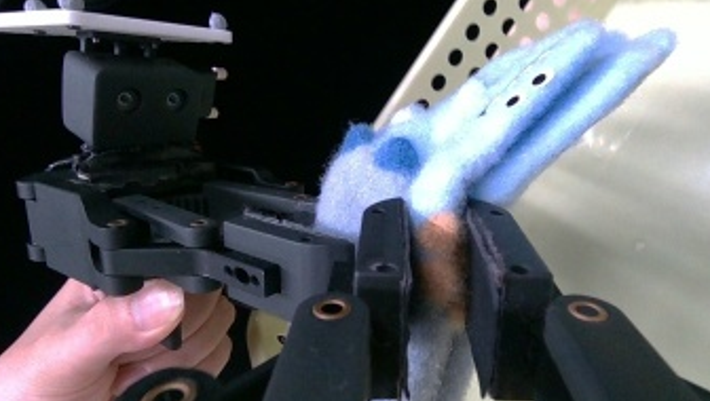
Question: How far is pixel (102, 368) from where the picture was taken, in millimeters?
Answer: roughly 166 mm

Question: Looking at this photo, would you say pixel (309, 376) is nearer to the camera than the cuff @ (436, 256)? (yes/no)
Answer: yes

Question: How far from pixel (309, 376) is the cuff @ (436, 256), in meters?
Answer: roughly 0.048 m

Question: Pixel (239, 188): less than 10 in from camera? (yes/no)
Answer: yes

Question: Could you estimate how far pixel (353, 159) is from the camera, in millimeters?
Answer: roughly 136 mm

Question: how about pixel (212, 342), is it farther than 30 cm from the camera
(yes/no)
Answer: no

